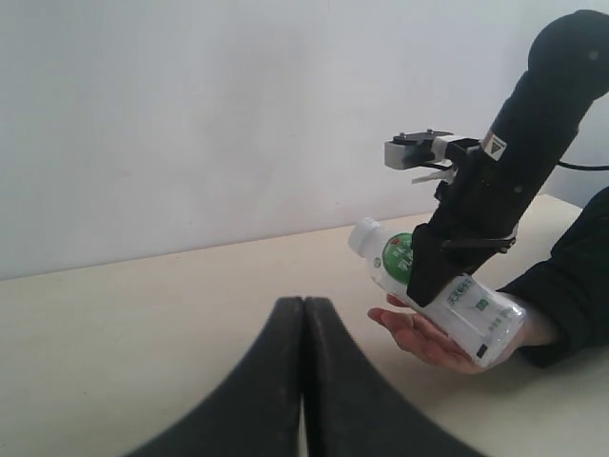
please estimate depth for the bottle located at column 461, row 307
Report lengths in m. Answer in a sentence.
The bottle located at column 461, row 307 sits 0.376 m from the camera.
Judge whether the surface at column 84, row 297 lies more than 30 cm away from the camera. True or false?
true
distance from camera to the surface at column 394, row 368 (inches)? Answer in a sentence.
The estimated depth of the surface at column 394, row 368 from the camera is 19.2 in.
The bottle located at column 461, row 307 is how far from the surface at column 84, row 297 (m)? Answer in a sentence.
The distance of the surface at column 84, row 297 from the bottle located at column 461, row 307 is about 0.447 m.
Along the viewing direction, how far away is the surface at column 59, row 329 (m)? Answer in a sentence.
In camera coordinates, the surface at column 59, row 329 has a depth of 0.520 m.
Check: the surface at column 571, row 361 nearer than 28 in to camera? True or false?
true
